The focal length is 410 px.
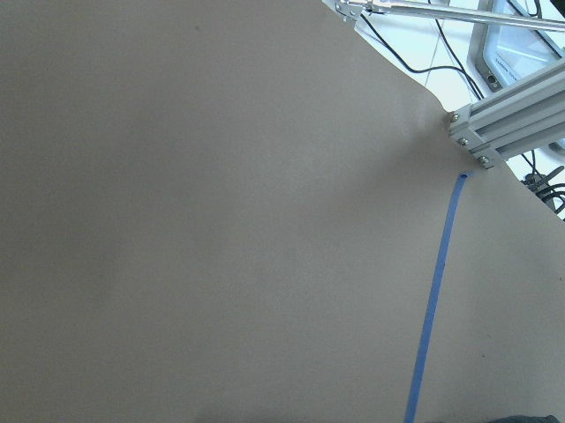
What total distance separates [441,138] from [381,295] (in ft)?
0.61

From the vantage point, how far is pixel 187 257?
25.3 centimetres

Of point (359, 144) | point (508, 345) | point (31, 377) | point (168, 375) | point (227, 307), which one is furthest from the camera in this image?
point (508, 345)

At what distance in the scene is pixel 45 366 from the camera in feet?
0.67

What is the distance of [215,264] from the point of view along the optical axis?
0.854ft

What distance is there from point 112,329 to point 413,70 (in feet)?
1.77

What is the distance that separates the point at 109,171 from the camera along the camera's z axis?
0.24 metres

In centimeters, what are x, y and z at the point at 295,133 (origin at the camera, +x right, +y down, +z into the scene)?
(1.0, -6.3, 32.0)

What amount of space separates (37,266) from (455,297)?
1.060ft

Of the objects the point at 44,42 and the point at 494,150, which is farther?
the point at 494,150

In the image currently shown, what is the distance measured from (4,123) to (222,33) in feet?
0.53

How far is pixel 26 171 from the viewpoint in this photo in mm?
220

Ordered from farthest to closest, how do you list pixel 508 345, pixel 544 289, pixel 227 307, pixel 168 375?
pixel 544 289 > pixel 508 345 > pixel 227 307 > pixel 168 375

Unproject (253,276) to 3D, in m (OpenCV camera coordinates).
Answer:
(-0.019, 0.041, 0.271)

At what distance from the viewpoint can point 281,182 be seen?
30.2cm

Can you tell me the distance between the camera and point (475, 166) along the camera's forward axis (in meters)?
0.43

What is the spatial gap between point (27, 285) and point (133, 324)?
0.06 metres

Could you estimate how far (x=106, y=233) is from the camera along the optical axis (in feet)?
0.76

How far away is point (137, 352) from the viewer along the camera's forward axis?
0.742 feet

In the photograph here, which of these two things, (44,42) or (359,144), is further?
(359,144)

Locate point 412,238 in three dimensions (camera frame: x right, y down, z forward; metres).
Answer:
(0.113, 0.021, 0.357)

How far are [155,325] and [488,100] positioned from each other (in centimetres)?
35.2

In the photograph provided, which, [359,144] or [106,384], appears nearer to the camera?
[106,384]
